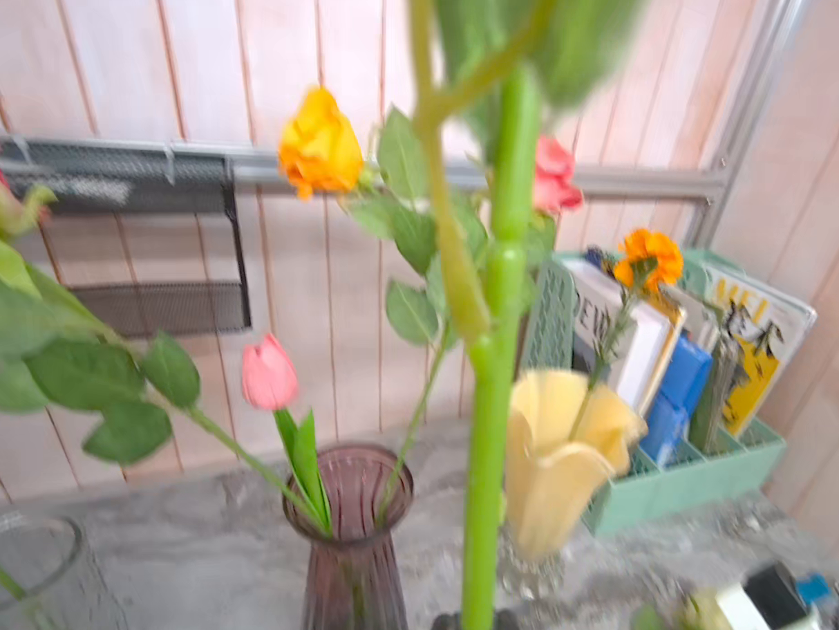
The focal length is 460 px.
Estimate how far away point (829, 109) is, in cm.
63.8
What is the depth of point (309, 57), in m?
0.491
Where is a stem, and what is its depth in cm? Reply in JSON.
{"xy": [385, 494], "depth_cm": 36.3}
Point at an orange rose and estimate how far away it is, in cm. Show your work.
Position in the image: (321, 160)
Endpoints: (283, 172), (352, 126)
Apparent size = √((352 - 283)² + (172 - 126)²) = 83 px
Physical size ≈ 5.6 cm
Depth = focal length · physical size / apparent size = 460 · 5.6 / 83 = 31.0 cm
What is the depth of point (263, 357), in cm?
30.1
